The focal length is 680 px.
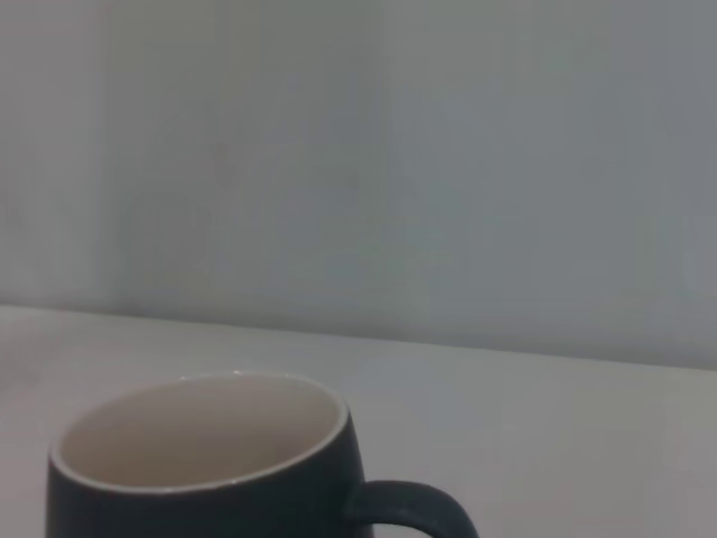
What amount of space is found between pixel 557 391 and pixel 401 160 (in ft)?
0.665

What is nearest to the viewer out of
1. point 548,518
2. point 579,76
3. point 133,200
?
point 548,518

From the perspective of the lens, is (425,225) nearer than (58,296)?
Yes

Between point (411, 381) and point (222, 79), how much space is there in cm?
28.2

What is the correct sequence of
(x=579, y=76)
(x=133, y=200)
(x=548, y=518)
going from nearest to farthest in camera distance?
(x=548, y=518), (x=579, y=76), (x=133, y=200)

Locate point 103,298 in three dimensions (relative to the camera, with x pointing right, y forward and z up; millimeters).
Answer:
(-246, 640, -26)

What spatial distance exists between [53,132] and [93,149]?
0.142 ft

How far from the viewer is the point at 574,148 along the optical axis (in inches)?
18.77

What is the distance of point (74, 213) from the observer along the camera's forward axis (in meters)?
0.626

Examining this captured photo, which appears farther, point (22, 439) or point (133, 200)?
point (133, 200)

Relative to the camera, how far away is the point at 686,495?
352mm

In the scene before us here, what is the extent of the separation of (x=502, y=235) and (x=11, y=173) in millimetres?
456

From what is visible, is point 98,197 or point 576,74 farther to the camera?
point 98,197

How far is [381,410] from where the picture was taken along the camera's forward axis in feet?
1.458

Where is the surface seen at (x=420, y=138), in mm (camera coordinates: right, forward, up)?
(41, 508, 99)

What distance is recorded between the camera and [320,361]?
524 mm

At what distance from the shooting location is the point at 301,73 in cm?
52.4

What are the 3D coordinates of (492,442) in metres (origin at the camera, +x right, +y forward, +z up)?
(0.075, 0.405, -0.102)

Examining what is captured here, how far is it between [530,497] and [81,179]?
47.1 centimetres

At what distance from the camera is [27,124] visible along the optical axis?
617 millimetres

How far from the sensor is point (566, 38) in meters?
0.461

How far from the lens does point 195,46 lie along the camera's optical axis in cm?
54.5

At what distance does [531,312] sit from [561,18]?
20.9cm
